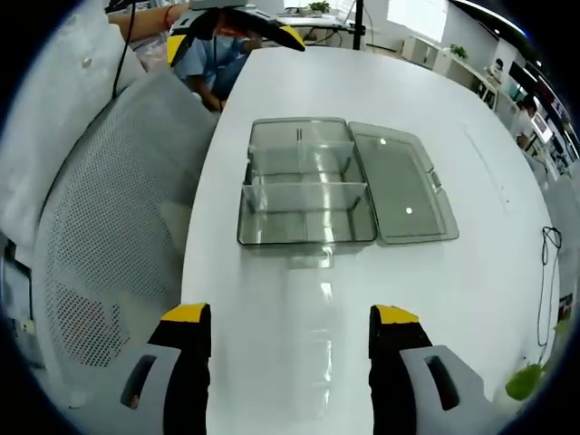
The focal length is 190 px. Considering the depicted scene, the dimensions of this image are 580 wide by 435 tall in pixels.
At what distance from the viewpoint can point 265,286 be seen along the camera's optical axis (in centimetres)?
17.5

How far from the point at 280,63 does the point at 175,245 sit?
1.741ft

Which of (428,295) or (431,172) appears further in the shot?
(431,172)

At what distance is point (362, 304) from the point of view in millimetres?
163

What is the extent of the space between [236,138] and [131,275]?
23.3cm

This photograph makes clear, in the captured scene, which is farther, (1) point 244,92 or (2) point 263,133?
(1) point 244,92

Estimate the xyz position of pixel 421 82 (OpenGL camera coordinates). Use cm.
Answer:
(43.9, 46.7, -39.5)

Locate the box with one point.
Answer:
[306, 182]

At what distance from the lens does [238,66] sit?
30.66 inches

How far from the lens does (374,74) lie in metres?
0.378

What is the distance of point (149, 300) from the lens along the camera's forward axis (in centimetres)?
14.4

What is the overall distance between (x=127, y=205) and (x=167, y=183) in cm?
6.8

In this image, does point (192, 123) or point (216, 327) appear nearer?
point (216, 327)

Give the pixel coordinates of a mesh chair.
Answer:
[108, 245]

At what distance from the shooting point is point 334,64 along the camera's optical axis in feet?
1.314

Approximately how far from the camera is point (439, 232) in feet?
0.539

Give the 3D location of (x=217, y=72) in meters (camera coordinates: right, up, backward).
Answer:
(-0.397, 0.814, -0.759)

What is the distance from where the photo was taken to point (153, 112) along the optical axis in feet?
0.602

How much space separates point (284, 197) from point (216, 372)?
0.191 metres
